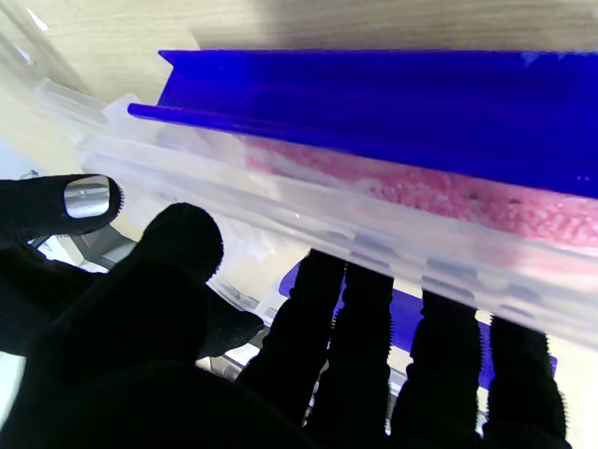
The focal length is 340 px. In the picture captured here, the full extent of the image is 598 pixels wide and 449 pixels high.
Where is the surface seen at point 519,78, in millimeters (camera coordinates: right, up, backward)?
(43, 29, -65)

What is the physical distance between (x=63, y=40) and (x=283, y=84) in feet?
0.567

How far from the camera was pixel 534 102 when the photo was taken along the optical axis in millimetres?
63

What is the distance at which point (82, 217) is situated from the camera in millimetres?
119

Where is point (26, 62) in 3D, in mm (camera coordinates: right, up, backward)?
(-195, 115, -249)

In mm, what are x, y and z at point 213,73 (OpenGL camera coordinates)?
(-28, 50, -114)

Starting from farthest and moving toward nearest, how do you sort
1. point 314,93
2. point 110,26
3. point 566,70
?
point 110,26 → point 314,93 → point 566,70

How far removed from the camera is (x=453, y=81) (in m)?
0.072

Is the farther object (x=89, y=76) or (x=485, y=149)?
(x=89, y=76)

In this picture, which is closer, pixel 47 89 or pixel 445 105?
pixel 445 105

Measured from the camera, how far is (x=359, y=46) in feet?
0.331

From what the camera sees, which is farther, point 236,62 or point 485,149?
point 236,62

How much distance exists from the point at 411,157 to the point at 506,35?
0.041 meters

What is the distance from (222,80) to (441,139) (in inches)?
2.94

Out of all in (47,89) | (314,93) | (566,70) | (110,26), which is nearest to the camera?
(566,70)

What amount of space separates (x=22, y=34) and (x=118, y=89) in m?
0.078

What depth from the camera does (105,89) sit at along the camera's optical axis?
21.4 cm

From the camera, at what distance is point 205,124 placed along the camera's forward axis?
0.333 feet

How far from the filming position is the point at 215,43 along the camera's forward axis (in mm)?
132

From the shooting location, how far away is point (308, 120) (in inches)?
3.55

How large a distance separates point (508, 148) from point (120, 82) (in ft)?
0.675

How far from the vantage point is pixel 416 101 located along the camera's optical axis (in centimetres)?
7.6

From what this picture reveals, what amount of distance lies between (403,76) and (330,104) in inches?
0.75
